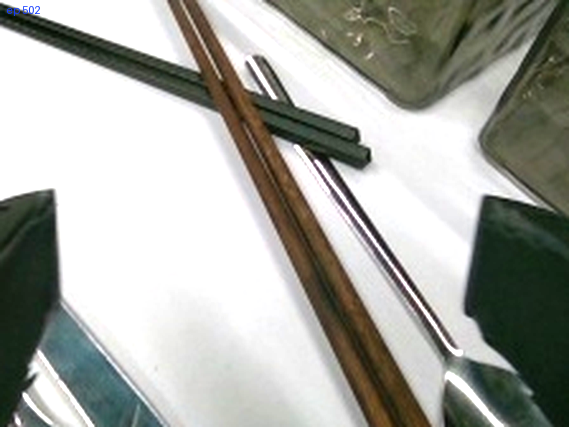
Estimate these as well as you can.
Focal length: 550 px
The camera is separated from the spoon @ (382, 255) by 18.2 cm.
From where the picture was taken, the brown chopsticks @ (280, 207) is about 18.0 cm away.
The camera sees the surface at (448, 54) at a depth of 19.5 cm.
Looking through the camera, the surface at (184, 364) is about 15.9 cm away.
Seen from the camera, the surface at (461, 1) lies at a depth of 17.6 cm.
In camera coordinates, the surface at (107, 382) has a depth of 15.2 cm.
